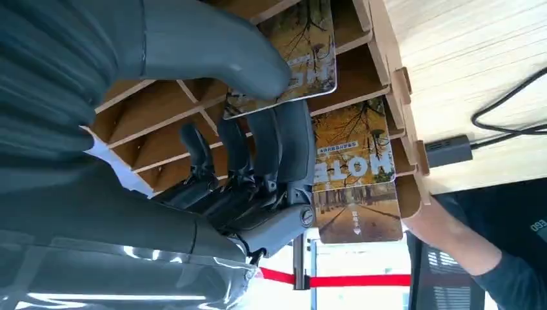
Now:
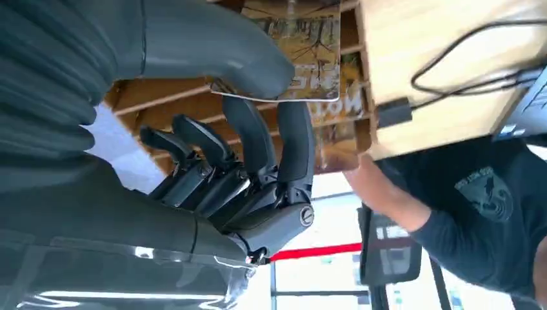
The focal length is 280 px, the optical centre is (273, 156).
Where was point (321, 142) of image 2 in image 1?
[357, 202]
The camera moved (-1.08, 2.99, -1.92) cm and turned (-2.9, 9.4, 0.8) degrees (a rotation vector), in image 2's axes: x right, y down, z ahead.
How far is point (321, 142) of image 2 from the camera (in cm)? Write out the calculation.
In image 1: (357, 202)
Lens distortion: small
Corrected for the turn = (357, 202) rotated by (2.9, -9.4, -0.8) degrees = (309, 185)
Disparity in y = 185 - 142 = 43 px
Pixels from centre = 185 - 156 = 29 px
Depth = (focal length * move down - pixels from centre * move ahead) / disparity = (280 * 2.99 - 29 * (-1.92)) / 43 = (837.2 - (-55.68)) / 43 = 892.88 / 43 = 20.8 cm
